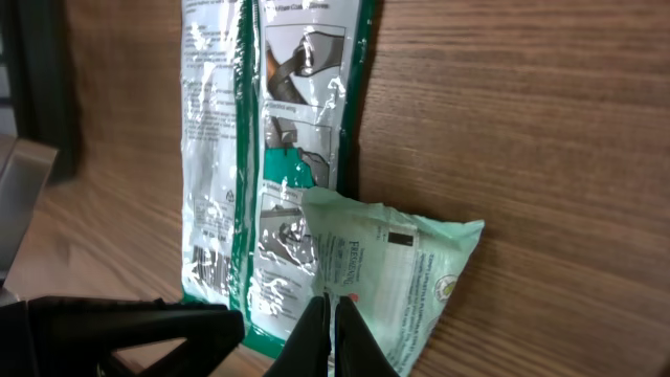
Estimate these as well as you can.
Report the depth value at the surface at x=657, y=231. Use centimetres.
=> 12.4 centimetres
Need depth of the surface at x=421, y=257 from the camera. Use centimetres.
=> 13.9 centimetres
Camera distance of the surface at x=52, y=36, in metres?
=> 0.328 metres
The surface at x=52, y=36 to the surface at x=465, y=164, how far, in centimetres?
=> 40.0 centimetres
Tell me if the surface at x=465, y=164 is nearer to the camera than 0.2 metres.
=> yes
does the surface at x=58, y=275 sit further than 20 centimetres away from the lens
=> yes
